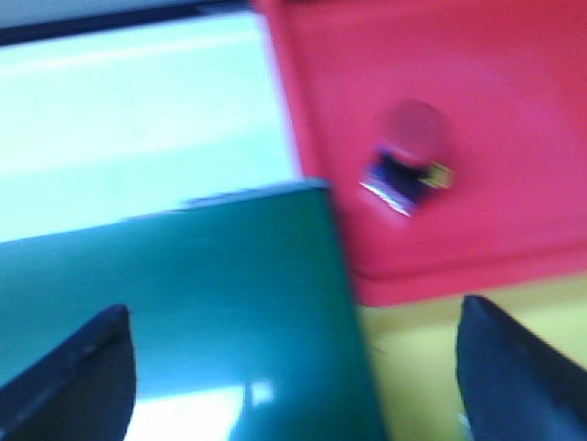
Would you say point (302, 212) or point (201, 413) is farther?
point (302, 212)

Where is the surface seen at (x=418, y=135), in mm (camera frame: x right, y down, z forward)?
(67, -45, 300)

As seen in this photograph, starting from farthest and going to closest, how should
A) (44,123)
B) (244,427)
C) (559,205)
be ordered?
(44,123) → (559,205) → (244,427)

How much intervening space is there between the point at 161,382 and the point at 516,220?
0.771ft

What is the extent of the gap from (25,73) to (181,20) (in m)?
0.117

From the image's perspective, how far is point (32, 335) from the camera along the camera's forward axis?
0.277 metres

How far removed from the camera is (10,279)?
0.933 ft

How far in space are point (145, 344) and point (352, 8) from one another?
11.09 inches

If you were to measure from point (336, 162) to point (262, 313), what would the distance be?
136 millimetres

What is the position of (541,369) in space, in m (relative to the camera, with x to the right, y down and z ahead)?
(0.037, 0.022, 0.086)

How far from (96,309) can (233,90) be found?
0.615 ft

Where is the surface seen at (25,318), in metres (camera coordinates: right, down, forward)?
(-0.129, 0.047, 0.279)

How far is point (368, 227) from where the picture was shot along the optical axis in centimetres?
36.2

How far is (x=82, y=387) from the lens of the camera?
0.089m

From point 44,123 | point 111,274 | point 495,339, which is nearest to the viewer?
point 495,339

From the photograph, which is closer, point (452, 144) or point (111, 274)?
point (111, 274)

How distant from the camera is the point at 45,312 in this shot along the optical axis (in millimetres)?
280

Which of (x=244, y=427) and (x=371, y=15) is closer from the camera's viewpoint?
(x=244, y=427)

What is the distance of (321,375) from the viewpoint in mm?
272

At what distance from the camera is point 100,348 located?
0.313 ft

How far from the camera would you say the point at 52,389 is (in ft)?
0.267

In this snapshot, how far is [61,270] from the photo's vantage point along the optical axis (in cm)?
28.6

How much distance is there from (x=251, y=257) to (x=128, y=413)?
0.589 feet
